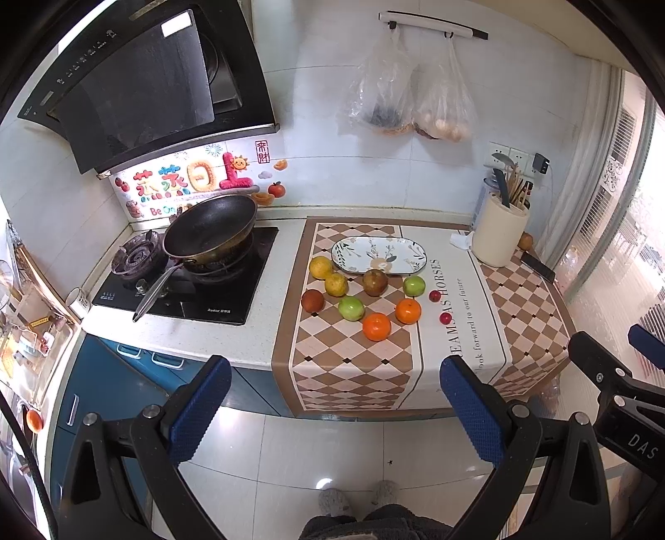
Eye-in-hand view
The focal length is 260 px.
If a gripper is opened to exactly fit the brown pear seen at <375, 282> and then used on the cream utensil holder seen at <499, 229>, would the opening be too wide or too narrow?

too narrow

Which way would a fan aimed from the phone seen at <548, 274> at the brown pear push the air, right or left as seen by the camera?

left

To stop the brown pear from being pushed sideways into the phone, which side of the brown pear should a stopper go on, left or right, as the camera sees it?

right

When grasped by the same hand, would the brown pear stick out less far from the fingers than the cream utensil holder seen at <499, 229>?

yes

